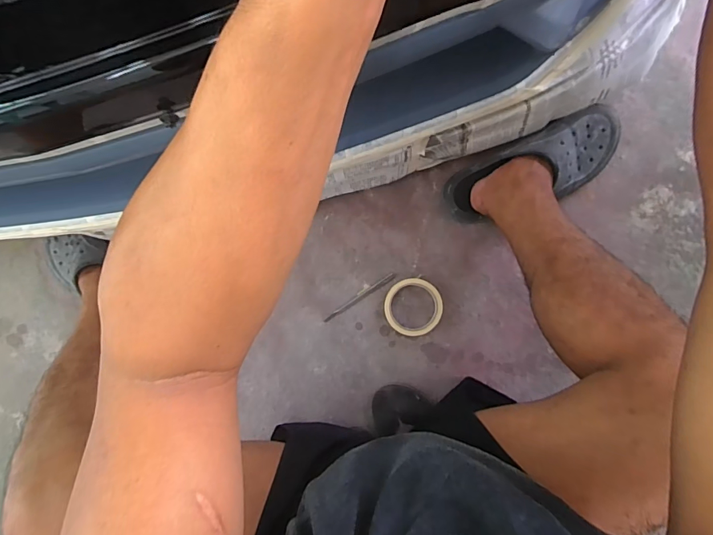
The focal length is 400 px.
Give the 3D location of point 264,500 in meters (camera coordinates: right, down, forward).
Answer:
(-0.105, 0.268, 0.464)

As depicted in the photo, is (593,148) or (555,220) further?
(593,148)

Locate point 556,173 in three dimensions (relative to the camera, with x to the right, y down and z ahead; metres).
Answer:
(0.295, -0.138, 0.596)

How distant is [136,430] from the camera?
0.199 metres

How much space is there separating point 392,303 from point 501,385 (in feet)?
0.750

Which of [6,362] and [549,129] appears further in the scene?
[6,362]

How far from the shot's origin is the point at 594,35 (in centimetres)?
51.7

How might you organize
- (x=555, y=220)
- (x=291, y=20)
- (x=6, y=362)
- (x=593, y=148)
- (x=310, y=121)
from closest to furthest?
(x=291, y=20), (x=310, y=121), (x=555, y=220), (x=593, y=148), (x=6, y=362)

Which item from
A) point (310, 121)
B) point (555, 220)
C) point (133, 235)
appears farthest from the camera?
point (555, 220)

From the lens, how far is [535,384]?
2.227 ft

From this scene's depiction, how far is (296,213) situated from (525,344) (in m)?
0.608

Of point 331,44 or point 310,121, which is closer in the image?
point 331,44

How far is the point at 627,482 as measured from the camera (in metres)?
0.381

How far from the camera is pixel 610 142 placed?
2.039ft

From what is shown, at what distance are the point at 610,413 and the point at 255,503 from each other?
388mm

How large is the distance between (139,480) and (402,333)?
20.99 inches

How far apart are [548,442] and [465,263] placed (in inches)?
12.86

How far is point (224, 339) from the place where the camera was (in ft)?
0.721

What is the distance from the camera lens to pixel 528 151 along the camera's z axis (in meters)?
0.609

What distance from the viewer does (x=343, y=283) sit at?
71.3 cm

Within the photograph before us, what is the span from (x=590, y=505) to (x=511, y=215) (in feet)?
1.184

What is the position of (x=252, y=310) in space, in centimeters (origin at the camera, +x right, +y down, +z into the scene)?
(-5.6, 2.3, 21.7)

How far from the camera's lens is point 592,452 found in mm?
401
